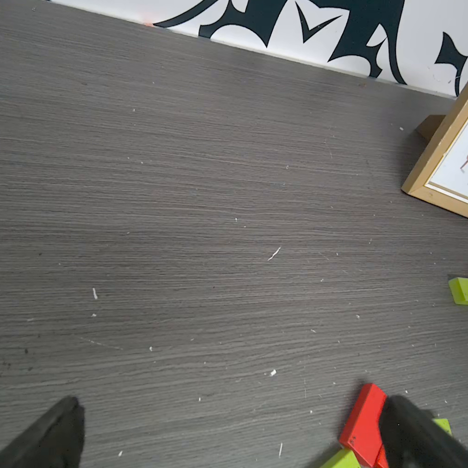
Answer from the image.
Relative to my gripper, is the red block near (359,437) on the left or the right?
My answer: right.
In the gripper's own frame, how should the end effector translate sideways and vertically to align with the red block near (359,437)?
The gripper should go 116 millimetres to the right and 181 millimetres down.
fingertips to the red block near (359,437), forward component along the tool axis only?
Approximately 108 millimetres.
